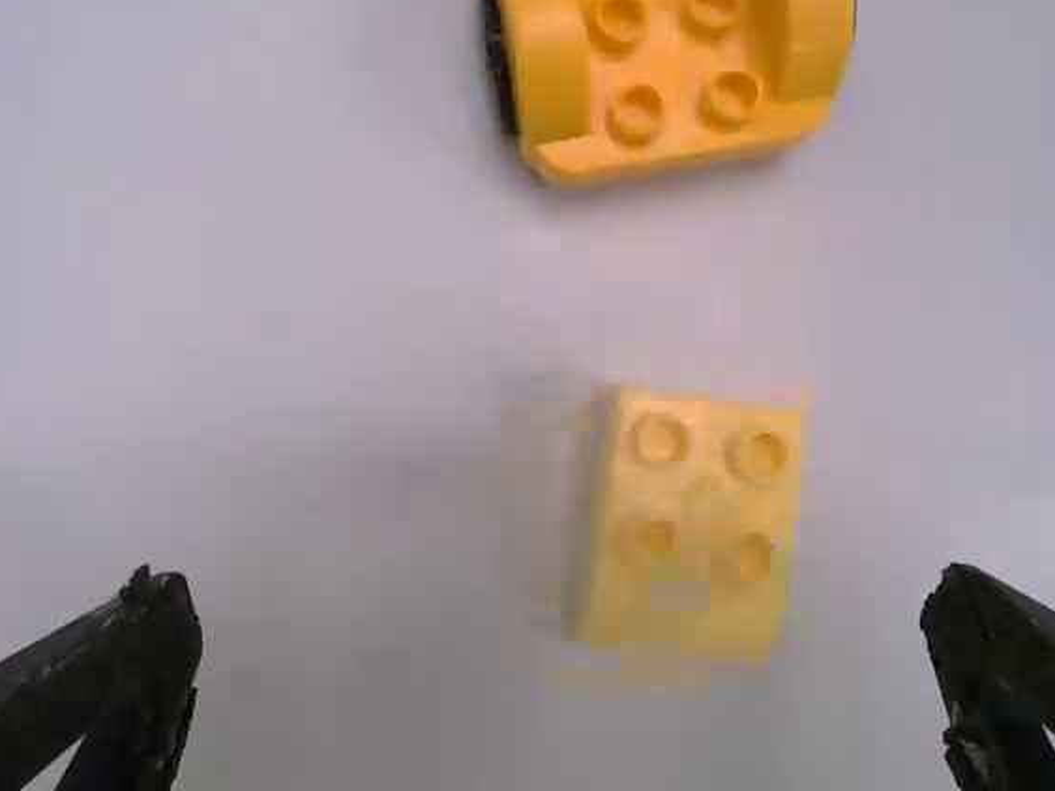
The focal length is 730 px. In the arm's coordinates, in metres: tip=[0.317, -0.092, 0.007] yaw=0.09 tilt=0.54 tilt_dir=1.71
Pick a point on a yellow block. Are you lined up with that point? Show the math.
Yellow block: at (690, 520)
Going straight down, the gripper lands at: (556, 548)
Gap right in the picture ≈ 0.022 m
Gap up in the picture ≈ 0.009 m
Picture right, in the arm's axes = (cos(yaw), sin(yaw)) = (cos(0.09), sin(0.09)) = (0.996, 0.090)
Picture up, in the arm's axes = (-sin(yaw), cos(yaw)) = (-0.090, 0.996)
Move = gap right · picture right + gap up · picture up = 0.022 · (0.996, 0.090) + 0.009 · (-0.090, 0.996) = (0.021, 0.011) m
Goal = tip + move = (0.317, -0.092) + (0.021, 0.011) = (0.338, -0.081) m
Distance to move = √(0.021² + 0.011²) = 0.024 m
Lined up (within 0.02 m)? 0.024 ≥ 0.02, so no
